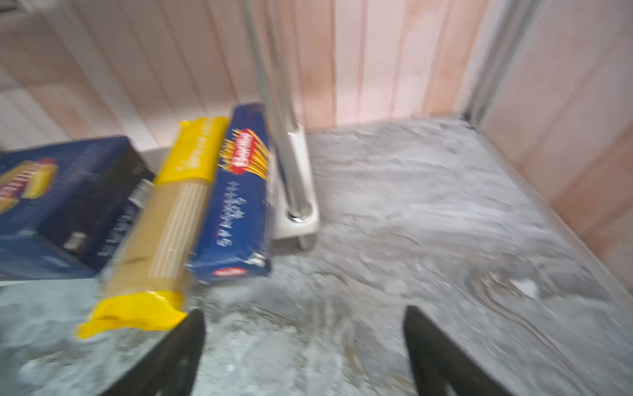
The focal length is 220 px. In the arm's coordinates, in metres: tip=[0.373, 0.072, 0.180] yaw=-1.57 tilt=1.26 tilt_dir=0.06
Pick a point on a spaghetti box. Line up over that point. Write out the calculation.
Spaghetti box: at (75, 188)
Where the gripper would land: (329, 379)
Gap right in the picture ≈ -0.227 m
Gap up in the picture ≈ 0.131 m
Picture right, in the arm's axes = (cos(yaw), sin(yaw)) = (cos(-1.57), sin(-1.57)) = (0.001, -1.000)
Picture up, in the arm's axes = (-sin(yaw), cos(yaw)) = (1.000, 0.001)
Move = gap right × picture right + gap up × picture up = -0.227 × (0.001, -1.000) + 0.131 × (1.000, 0.001) = (0.131, 0.227) m
Target = tip + move = (0.373, 0.072) + (0.131, 0.227) = (0.504, 0.299) m
Distance to move = √(0.131² + 0.227²) = 0.262 m
Lined up before the move (within 0.02 m)? 0.262 ≥ 0.02, so no
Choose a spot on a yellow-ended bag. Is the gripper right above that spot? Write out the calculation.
Yellow-ended bag: at (146, 286)
Where the gripper would land: (329, 379)
Gap right in the picture ≈ -0.143 m
Gap up in the picture ≈ 0.052 m
Picture right, in the arm's axes = (cos(yaw), sin(yaw)) = (cos(-1.57), sin(-1.57)) = (0.001, -1.000)
Picture up, in the arm's axes = (-sin(yaw), cos(yaw)) = (1.000, 0.001)
Move = gap right × picture right + gap up × picture up = -0.143 × (0.001, -1.000) + 0.052 × (1.000, 0.001) = (0.052, 0.143) m
Target = tip + move = (0.373, 0.072) + (0.052, 0.143) = (0.425, 0.215) m
Distance to move = √(0.052² + 0.143²) = 0.152 m
Lined up (within 0.02 m)? 0.152 ≥ 0.02, so no
